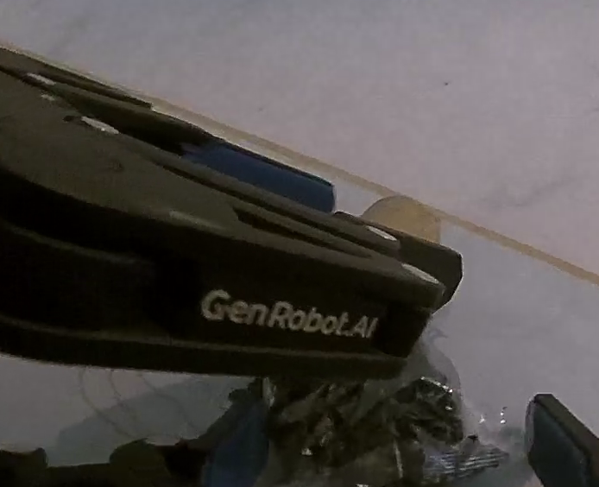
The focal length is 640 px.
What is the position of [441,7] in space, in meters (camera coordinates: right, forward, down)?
(0.066, 0.292, -0.115)

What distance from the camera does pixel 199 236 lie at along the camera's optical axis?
0.08m

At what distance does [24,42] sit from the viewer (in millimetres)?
344

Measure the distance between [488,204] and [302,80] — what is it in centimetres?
10.4

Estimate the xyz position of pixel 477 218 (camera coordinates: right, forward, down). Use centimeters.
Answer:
(5.9, 20.7, -0.9)

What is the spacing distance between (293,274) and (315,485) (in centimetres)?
7.5

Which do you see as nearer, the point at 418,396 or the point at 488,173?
the point at 418,396

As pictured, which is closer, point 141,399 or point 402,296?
point 402,296

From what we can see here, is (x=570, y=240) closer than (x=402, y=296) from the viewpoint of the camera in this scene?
No

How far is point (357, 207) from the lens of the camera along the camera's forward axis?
0.715ft

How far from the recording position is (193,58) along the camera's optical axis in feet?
0.97

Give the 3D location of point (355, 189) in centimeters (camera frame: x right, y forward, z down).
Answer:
(1.9, 22.4, -1.9)

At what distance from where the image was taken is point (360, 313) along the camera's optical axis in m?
0.10

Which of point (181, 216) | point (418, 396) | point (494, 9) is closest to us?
point (181, 216)

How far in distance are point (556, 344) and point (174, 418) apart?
0.367ft

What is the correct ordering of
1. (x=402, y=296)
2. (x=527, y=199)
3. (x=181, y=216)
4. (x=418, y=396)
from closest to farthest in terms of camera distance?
(x=181, y=216) → (x=402, y=296) → (x=418, y=396) → (x=527, y=199)

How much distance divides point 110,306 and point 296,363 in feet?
0.11

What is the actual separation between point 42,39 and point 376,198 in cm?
23.8

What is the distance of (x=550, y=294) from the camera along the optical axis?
184mm

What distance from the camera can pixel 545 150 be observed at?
221 millimetres

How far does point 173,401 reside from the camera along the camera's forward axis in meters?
0.18

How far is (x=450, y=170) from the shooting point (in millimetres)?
223

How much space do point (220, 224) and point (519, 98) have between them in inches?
7.72
